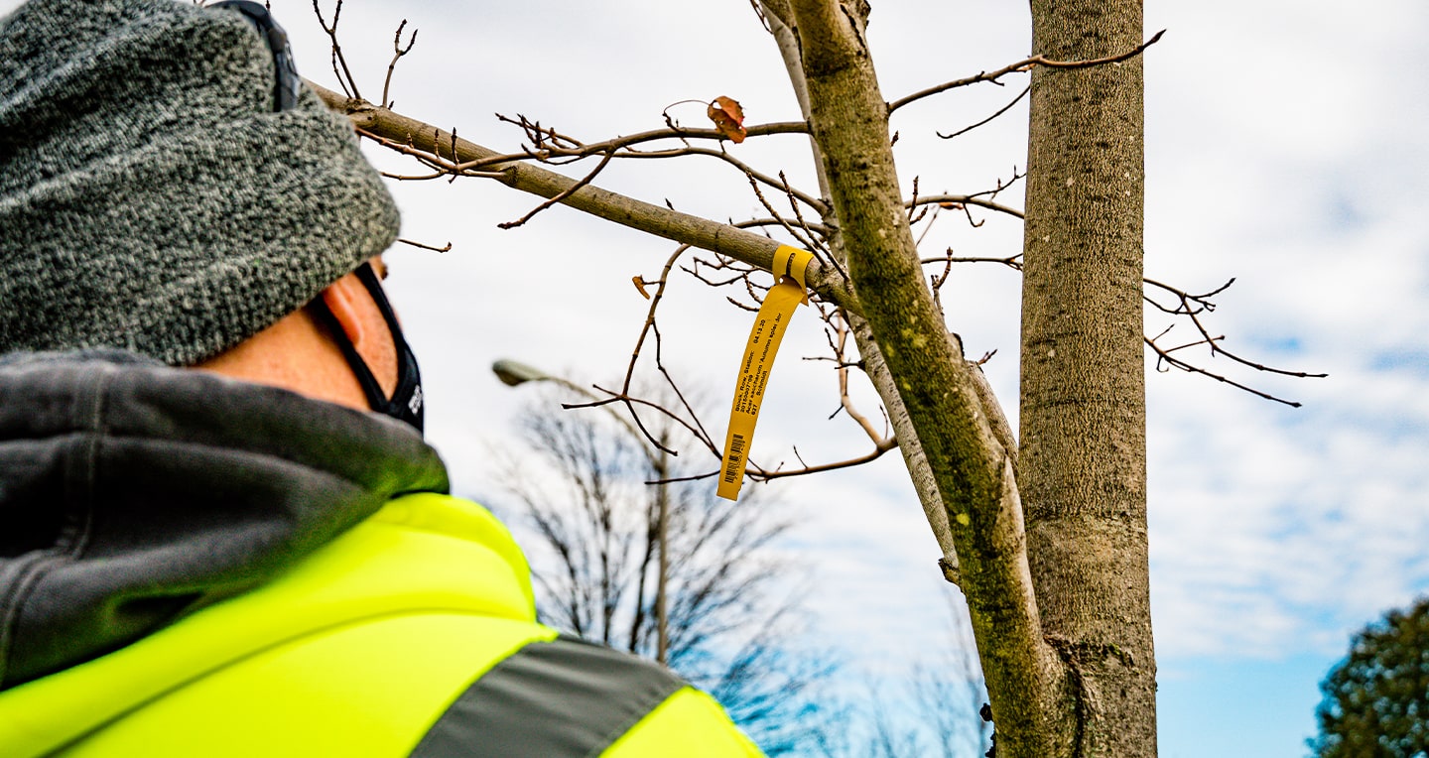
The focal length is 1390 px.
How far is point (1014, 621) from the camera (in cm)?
110.7
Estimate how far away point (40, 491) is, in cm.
60.2
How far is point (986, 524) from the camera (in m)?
1.078
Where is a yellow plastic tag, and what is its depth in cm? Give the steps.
Pixel: (762, 363)
Edges: (721, 497), (793, 249)
Span in the image = √((793 - 721)² + (497 - 249)²) = 258 px
Real span ≈ 22.9 cm
Depth = focal length · real span / span in the image = 1390 · 22.9 / 258 = 123.4 cm
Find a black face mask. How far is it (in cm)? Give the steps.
Pixel: (405, 360)
Edges: (357, 267), (419, 432)
Span in the image = √((419 - 357)² + (432 - 267)²) = 176 px
Real span ≈ 9.6 cm
Depth = focal length · real span / span in the image = 1390 · 9.6 / 176 = 75.8 cm
